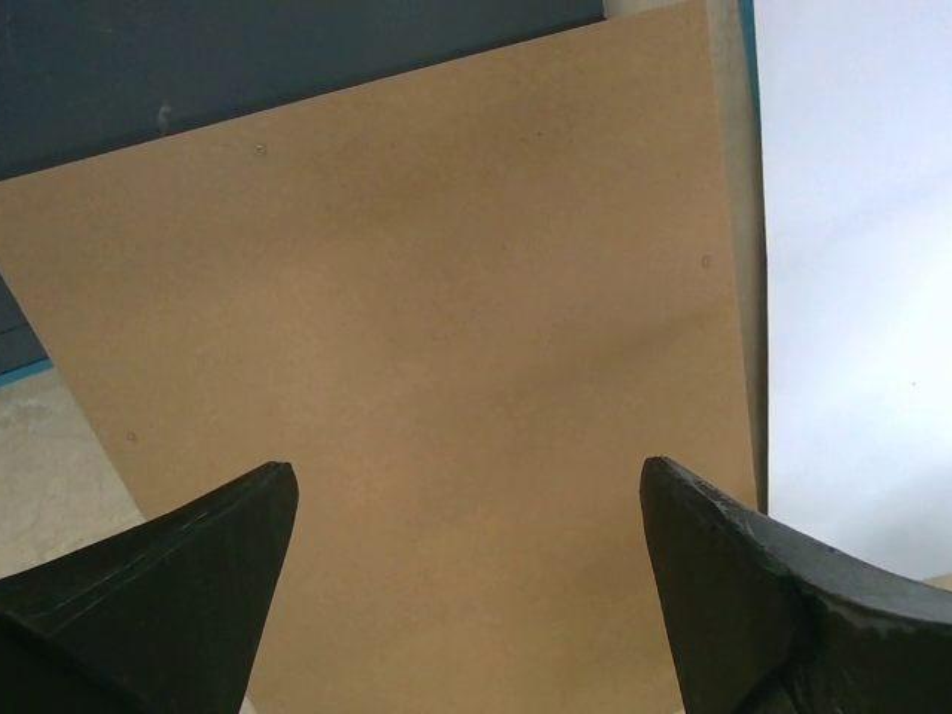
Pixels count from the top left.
Input: What is the distance that the fingertips are from the brown board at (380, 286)?
Output: approximately 6.0 in
